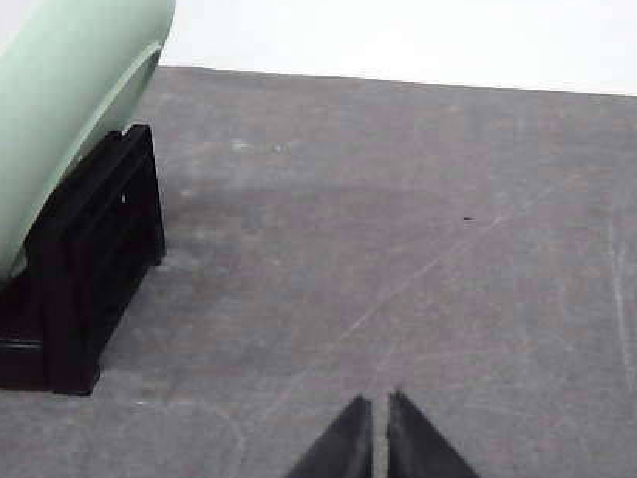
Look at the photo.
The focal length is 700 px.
Between the point at [537, 203] and the point at [19, 16], the more distant from the lens is the point at [19, 16].
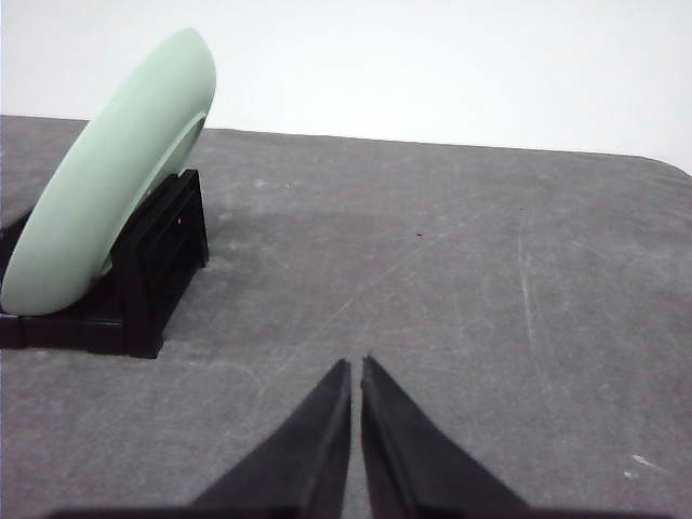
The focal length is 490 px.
Between the point at [96, 277] and the point at [96, 85], the more distant from the lens is the point at [96, 85].
